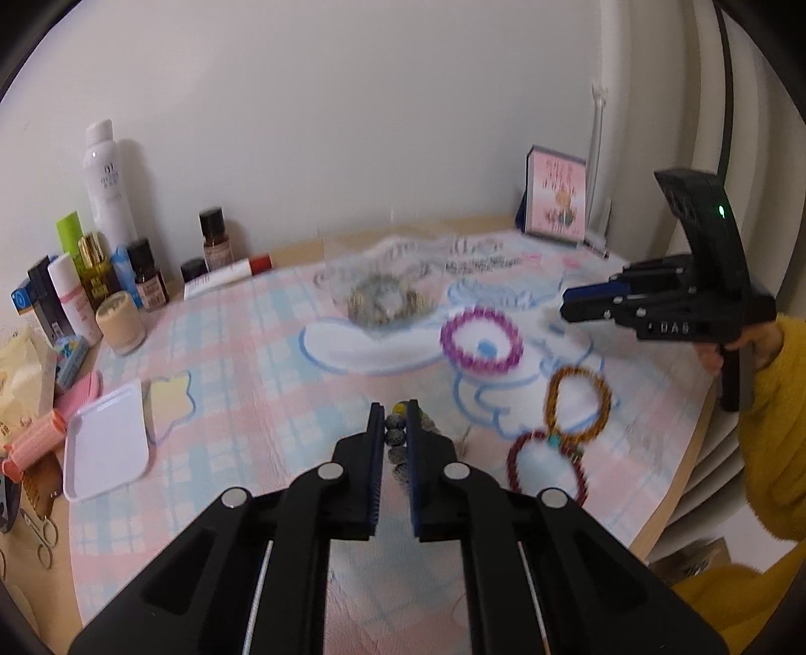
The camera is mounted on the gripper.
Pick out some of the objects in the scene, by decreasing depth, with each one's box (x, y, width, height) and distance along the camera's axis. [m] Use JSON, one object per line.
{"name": "pink desk calendar", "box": [525, 146, 60, 96], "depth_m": 0.425}
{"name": "clear plastic bag", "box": [322, 223, 132, 113], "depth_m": 0.331}
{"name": "small dark glass bottle", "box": [199, 207, 35, 65], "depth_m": 0.326}
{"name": "white tube", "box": [183, 259, 70, 41], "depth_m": 0.322}
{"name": "small dark glass bottle", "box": [127, 238, 41, 73], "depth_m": 0.265}
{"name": "purple bead bracelet", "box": [440, 307, 84, 68], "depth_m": 0.236}
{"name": "brown bead bracelet", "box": [545, 366, 67, 80], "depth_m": 0.195}

